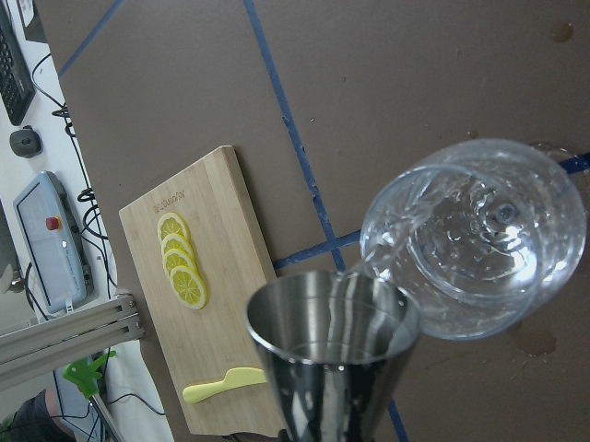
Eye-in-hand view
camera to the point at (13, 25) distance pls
about 98.5 cm
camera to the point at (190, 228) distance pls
about 51.9 cm
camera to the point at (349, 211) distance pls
about 39.8 cm
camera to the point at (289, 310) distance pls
about 17.8 cm
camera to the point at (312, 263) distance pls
about 43.5 cm
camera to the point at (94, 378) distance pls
about 86.9 cm
